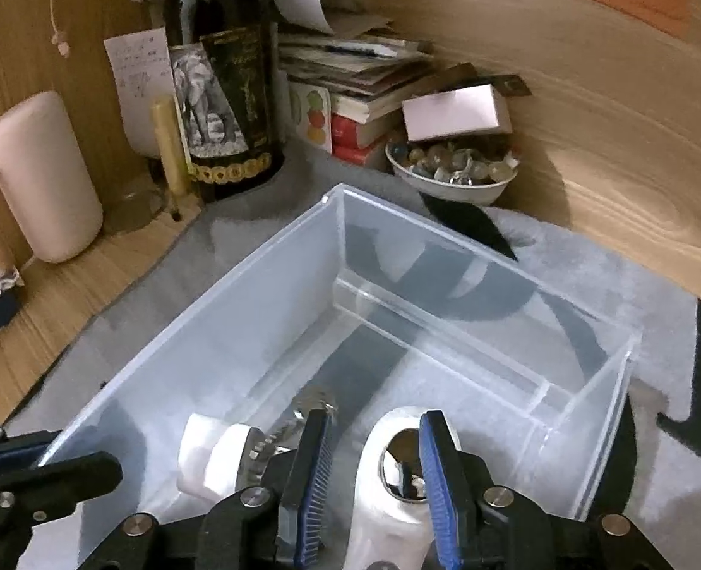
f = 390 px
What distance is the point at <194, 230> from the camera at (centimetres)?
27.6 cm from the camera.
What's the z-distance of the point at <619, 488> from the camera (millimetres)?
Roughly 155 mm from the viewpoint.
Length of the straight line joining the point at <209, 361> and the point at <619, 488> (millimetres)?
Best guess: 225 mm.
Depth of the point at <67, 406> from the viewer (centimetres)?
Looks like 19.5 cm.
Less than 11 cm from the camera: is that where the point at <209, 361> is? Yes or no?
No
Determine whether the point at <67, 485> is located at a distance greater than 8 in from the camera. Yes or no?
No
